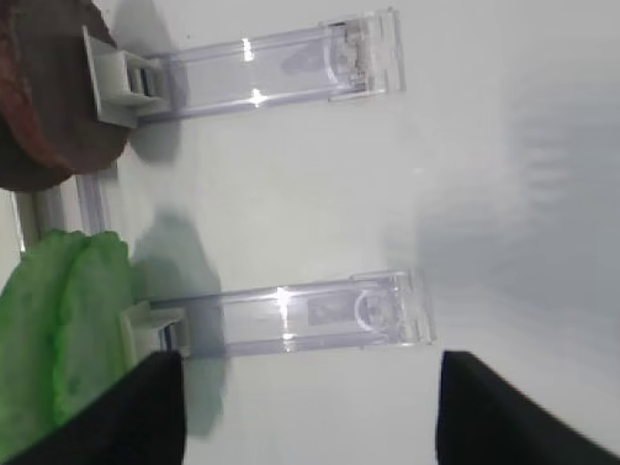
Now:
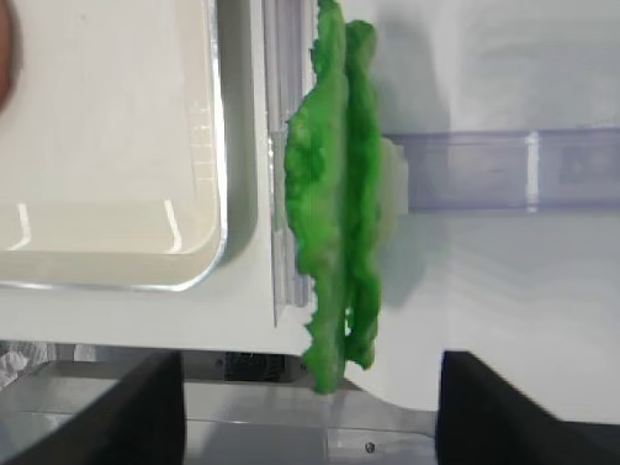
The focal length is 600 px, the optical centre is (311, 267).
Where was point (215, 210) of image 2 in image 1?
hidden
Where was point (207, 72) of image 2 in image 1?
hidden
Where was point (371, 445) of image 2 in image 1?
out of view
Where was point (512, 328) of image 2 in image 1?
[296, 448]
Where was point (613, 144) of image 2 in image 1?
[341, 294]
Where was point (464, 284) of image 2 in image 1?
[253, 413]
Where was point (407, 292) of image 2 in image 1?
[211, 423]
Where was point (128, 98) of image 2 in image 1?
out of view
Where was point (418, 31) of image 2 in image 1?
[186, 221]
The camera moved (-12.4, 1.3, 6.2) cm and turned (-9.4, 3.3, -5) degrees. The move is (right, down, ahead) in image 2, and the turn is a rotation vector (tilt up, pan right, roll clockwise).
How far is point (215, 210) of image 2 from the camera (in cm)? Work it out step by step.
Same point in image 1: hidden, so can't triangulate
Estimated depth: about 27.7 cm
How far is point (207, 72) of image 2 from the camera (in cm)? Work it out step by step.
Same point in image 1: hidden, so can't triangulate
Estimated depth: about 26.2 cm
